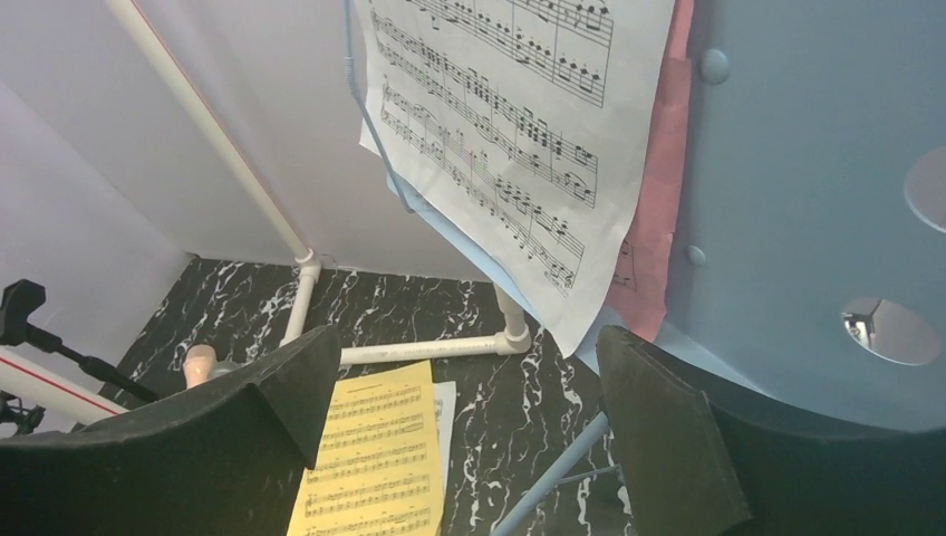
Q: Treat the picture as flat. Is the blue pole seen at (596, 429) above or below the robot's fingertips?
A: below
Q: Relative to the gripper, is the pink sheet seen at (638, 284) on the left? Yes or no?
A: no
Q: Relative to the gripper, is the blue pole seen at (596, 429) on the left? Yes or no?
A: no
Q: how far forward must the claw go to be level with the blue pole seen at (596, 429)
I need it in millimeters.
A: approximately 69 millimeters
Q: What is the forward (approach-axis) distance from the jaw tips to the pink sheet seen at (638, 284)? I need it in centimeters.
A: approximately 3.2 centimeters
